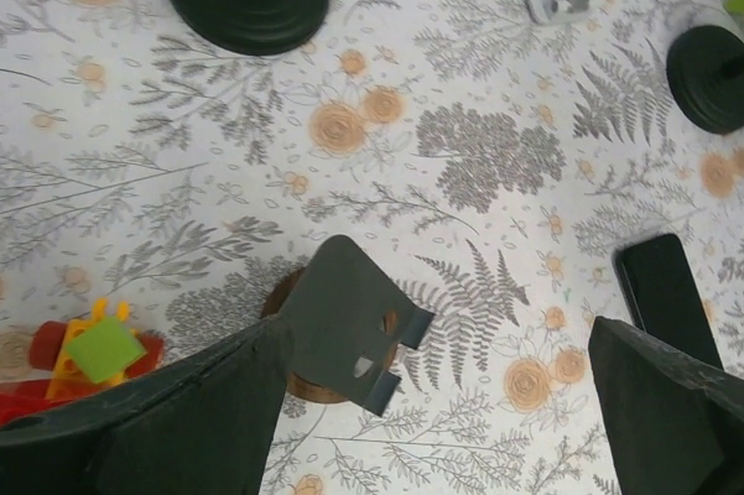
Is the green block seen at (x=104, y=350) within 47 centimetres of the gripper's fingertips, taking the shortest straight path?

Yep.

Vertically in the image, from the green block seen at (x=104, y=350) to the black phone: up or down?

Up.

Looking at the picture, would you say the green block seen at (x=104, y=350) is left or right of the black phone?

Left.

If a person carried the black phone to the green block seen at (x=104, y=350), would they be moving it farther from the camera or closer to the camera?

Closer.

